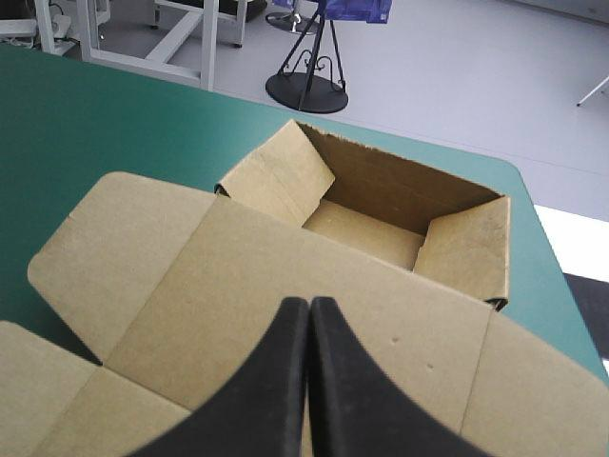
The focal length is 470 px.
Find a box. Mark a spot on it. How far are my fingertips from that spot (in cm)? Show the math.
Where the fingertips would meet: at (308, 330), depth ≈ 12.2 cm
Box: at (436, 224), depth ≈ 62.5 cm
Forward = object depth - fingertip depth = 62.5 - 12.2 = 50.3 cm
Right of the fingertips ≈ 17.5 cm
Down from the fingertips ≈ -0.8 cm
Straight-line distance = √(forward² + right² + down²) = √(50.3² + 17.5² + (-0.8)²) = 53.3 cm
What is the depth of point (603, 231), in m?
1.082
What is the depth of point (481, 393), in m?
0.366
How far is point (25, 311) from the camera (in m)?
0.437
